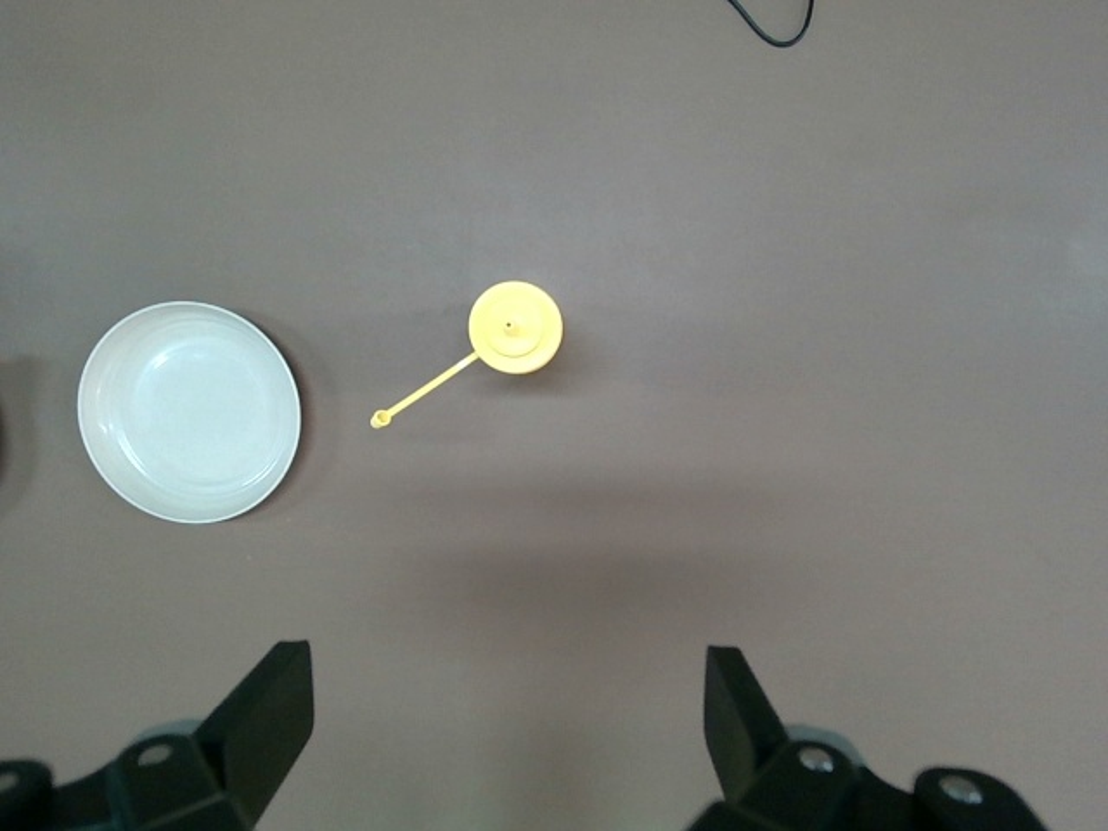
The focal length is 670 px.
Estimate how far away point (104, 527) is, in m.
0.63
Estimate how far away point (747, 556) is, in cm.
63.2
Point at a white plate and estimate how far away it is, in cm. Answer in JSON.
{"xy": [186, 393], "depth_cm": 60.9}
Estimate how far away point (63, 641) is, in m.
0.64
